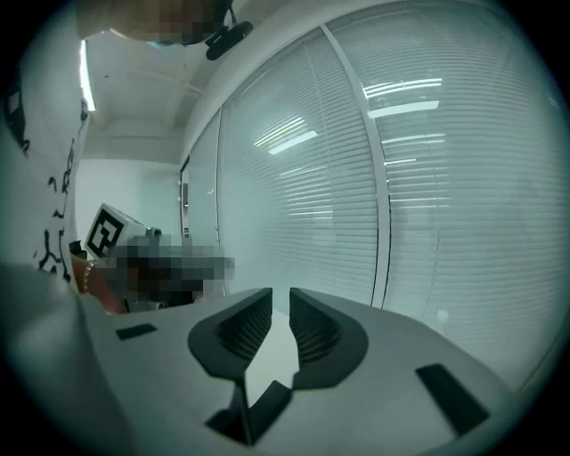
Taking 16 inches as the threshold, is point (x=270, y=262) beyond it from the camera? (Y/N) Y
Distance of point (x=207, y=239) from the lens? 120 centimeters
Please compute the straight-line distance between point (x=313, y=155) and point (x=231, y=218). 68 centimeters
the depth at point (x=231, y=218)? 91 centimeters
